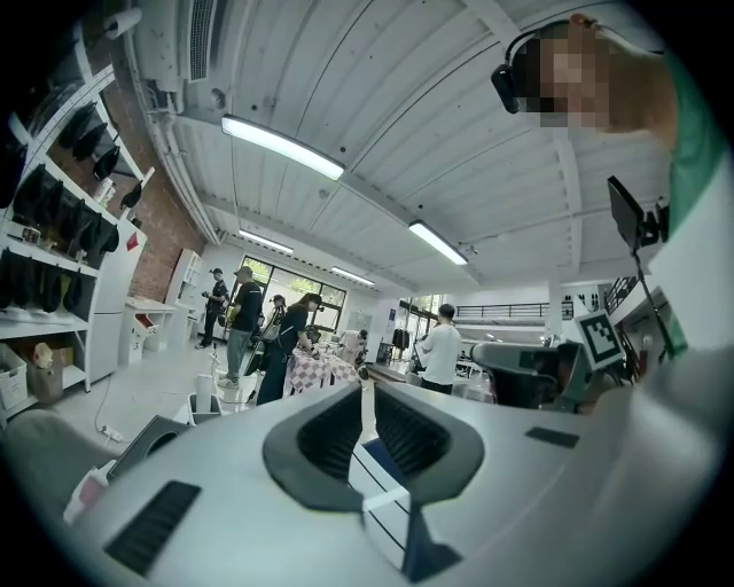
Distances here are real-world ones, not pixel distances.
Operator: Distance between the spot at pixel x=483, y=178 and the spot at pixel x=293, y=287 please
Robot: 5.17m
Operator: Next: the spot at pixel x=494, y=300 or the spot at pixel x=293, y=287, which is closer to the camera?
Robot: The spot at pixel x=494, y=300
Operator: So how far away from us is the spot at pixel x=342, y=204 in this picture?
Robot: 2.45m
Operator: i need the depth for the spot at pixel x=329, y=236
Robot: 3.50m
Operator: How far is the spot at pixel x=283, y=374 from where the picture was taken?
Robot: 1.81m
Operator: So how far is the spot at pixel x=329, y=236 from the spot at pixel x=494, y=300?
Robot: 4.58m
Operator: Which object lies further away from the lens, the spot at pixel x=387, y=289 or the spot at pixel x=483, y=178?
Robot: The spot at pixel x=387, y=289
